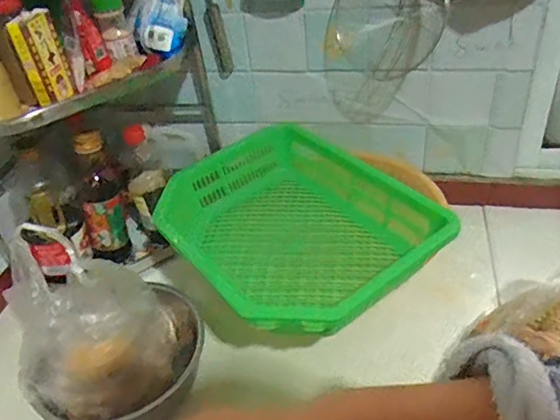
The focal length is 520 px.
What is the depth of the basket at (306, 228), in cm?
74.1
